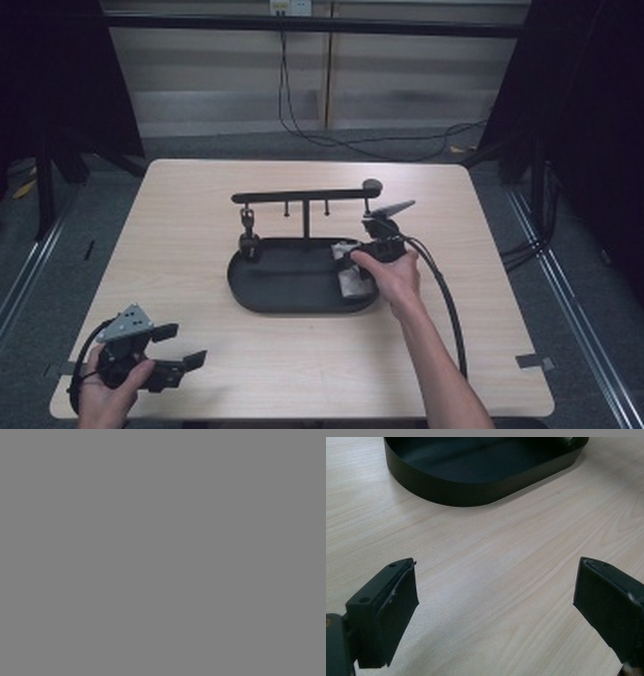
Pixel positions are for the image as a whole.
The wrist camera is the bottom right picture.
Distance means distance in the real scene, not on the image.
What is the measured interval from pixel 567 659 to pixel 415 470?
7.65 inches

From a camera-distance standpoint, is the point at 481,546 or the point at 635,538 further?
the point at 635,538

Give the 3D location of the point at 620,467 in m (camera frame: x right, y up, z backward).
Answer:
(0.212, 0.139, -0.345)

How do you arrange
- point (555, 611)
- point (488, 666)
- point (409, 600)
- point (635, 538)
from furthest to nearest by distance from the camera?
point (635, 538) → point (555, 611) → point (488, 666) → point (409, 600)

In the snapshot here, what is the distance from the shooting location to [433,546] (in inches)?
7.19

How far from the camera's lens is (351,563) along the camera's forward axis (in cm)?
15.7

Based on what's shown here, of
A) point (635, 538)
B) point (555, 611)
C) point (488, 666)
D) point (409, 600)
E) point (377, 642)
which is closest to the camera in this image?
point (377, 642)

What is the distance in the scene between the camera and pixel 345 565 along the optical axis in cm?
15.4

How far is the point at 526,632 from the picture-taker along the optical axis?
0.16 metres

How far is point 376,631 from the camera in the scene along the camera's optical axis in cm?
6.3

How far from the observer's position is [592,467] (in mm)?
322

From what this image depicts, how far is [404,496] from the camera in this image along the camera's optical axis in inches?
8.04

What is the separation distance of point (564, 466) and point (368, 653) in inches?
12.10

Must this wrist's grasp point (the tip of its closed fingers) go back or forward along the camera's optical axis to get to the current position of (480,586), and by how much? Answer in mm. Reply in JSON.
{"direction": "forward", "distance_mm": 59}

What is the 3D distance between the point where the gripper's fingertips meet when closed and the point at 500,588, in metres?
0.07

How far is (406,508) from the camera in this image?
197 millimetres

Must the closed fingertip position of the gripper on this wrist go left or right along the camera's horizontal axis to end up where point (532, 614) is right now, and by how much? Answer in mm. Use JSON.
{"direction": "right", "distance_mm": 32}

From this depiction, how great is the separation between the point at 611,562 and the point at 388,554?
21.0 centimetres

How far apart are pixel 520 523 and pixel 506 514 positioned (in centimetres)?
1.7

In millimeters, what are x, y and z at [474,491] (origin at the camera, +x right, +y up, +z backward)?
(-10, 61, -201)

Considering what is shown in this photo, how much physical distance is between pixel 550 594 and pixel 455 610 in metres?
0.08

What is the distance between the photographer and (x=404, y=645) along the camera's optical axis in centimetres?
13.6

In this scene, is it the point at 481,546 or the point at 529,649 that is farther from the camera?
the point at 481,546

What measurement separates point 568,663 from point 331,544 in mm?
198

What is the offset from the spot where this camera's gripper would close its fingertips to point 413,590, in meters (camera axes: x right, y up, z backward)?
(-0.036, -0.007, 0.021)

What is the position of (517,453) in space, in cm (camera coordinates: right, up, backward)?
(4.3, 13.8, -29.2)

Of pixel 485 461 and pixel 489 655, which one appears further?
pixel 485 461
